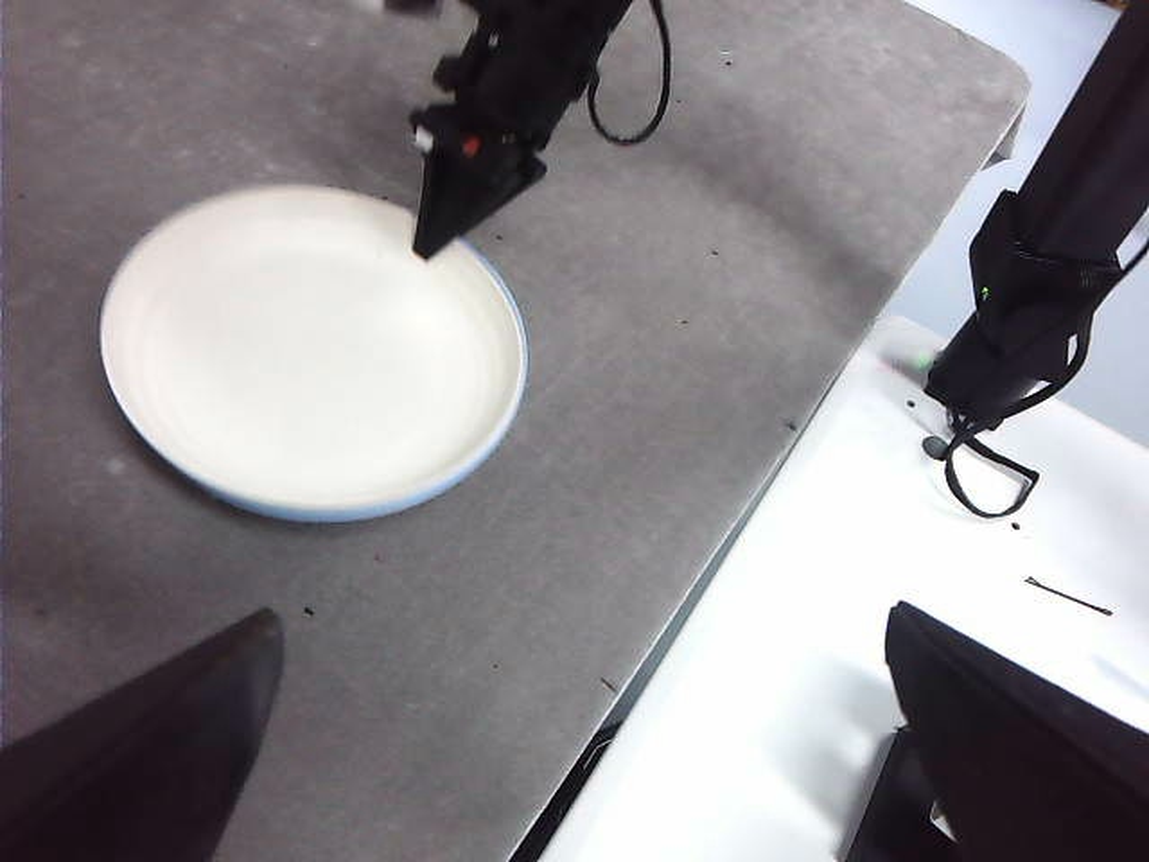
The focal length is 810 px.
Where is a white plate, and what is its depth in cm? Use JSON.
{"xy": [325, 376], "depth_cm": 47.5}
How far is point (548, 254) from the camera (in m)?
0.591
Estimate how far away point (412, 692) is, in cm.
40.5
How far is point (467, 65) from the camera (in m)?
0.450
